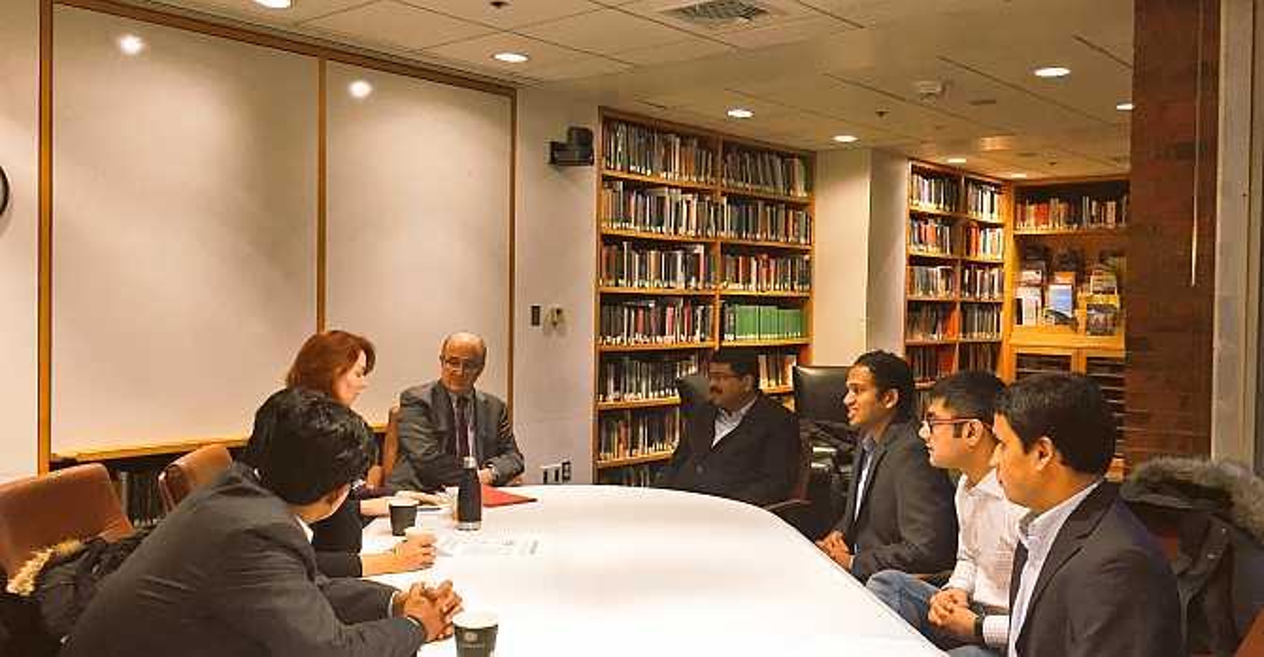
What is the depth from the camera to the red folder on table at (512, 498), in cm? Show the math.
Edge pixels: (482, 499), (536, 499)
Physical size across the view ≈ 17.8 cm
Size in pixels = 536 − 482 = 54 px
Focal length ≈ 1060 px
Distance from the camera = focal length × physical size / size in pixels = 1060 × 17.8 / 54 = 349.4 cm
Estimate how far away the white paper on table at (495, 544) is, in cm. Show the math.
Edge pixels: (437, 544), (540, 542)
Physical size across the view ≈ 27.3 cm
Size in pixels = √((540 − 437)² + (544 − 542)²) = 103 px
Distance from the camera = focal length × physical size / size in pixels = 1060 × 27.3 / 103 = 281.0 cm
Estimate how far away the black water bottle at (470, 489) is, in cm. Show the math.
Edge pixels: (468, 456), (468, 530)
Physical size across the view ≈ 20.6 cm
Size in pixels = 530 − 456 = 74 px
Distance from the camera = focal length × physical size / size in pixels = 1060 × 20.6 / 74 = 295.1 cm
